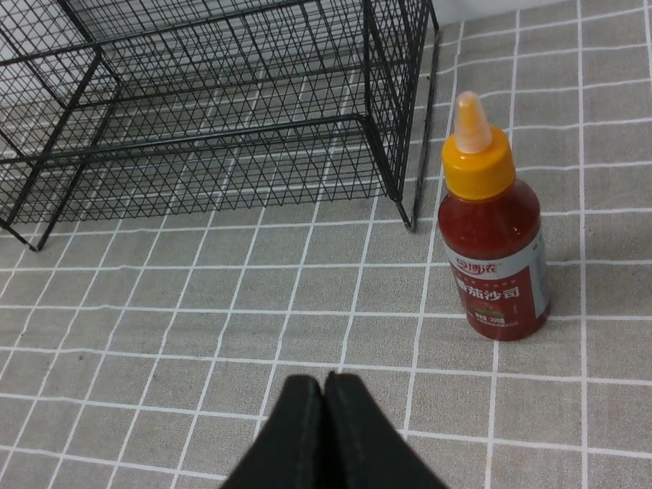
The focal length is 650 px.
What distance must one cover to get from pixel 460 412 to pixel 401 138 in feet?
0.67

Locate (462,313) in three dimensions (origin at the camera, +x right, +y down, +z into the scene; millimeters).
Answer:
(88, 45, 423)

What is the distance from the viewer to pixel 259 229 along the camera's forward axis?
0.54 meters

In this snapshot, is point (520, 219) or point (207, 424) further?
point (207, 424)

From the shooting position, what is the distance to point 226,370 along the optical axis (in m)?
0.46

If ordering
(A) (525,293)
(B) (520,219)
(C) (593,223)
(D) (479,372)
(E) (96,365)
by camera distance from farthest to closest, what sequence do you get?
1. (E) (96,365)
2. (C) (593,223)
3. (D) (479,372)
4. (A) (525,293)
5. (B) (520,219)

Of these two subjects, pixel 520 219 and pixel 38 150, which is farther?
pixel 38 150

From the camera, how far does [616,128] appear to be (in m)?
0.47

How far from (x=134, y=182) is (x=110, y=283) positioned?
4.63 inches

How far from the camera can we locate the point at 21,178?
0.71 m

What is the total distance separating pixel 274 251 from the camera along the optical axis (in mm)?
515

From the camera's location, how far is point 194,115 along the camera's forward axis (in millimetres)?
664

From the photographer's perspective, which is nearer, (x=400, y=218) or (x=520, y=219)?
(x=520, y=219)

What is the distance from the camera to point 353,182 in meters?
0.53

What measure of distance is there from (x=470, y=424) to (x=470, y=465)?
0.02 m

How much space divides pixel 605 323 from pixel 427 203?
15.4 cm

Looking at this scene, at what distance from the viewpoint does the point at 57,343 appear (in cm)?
54.7

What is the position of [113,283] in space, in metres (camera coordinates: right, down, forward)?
(-0.188, 0.034, 0.567)

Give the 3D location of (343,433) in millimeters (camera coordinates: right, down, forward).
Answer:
(3, 27, 92)

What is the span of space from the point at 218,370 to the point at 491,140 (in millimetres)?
264

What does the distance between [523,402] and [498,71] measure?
11.45 inches

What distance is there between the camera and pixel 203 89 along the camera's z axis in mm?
679

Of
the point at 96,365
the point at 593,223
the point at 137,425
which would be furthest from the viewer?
the point at 96,365
